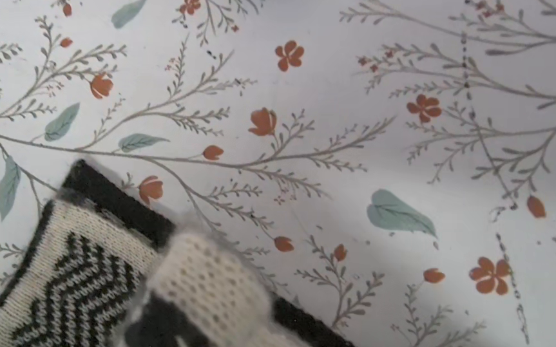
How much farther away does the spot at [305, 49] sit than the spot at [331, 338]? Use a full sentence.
From the viewpoint, the spot at [305, 49] is farther than the spot at [331, 338] by approximately 37 millimeters.
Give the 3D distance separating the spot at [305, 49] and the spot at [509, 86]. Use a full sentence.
The distance of the spot at [305, 49] from the spot at [509, 86] is about 101 millimeters.
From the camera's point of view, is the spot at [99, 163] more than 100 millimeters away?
yes
